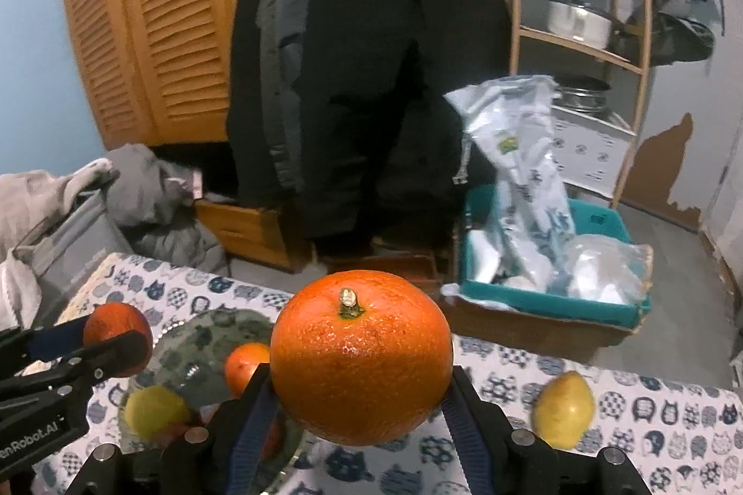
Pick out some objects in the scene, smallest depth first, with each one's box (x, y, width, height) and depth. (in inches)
yellow pear: [532, 371, 63, 79]; 10.3 in
yellow pear: [123, 385, 69, 56]; 11.3 in
white plastic bag: [445, 75, 130, 217]; 16.0 in
white plastic bag: [564, 234, 89, 72]; 17.5 in
cardboard box: [439, 298, 199, 65]; 19.4 in
metal cooking pot: [554, 75, 57, 40]; 20.7 in
teal plastic basket: [460, 186, 191, 143]; 22.8 in
grey cloth: [107, 144, 122, 131]; 28.1 in

